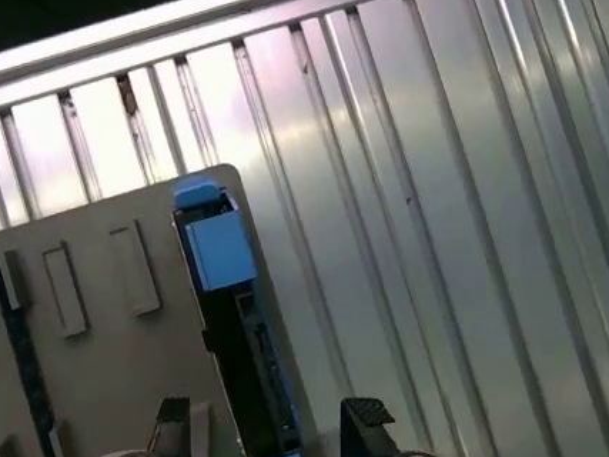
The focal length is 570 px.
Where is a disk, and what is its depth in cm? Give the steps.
Pixel: (244, 340)
Edge pixels: (204, 339), (266, 323)
Apparent size = sqrt((266 - 204)^2 + (339 - 323)^2) = 64 px
True size: about 2.4 cm
Distance from the camera = focal length * true size / apparent size = 570 * 2.4 / 64 = 21.4 cm
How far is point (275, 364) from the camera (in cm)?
21.5
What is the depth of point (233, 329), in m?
0.213
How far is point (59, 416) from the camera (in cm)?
35.2
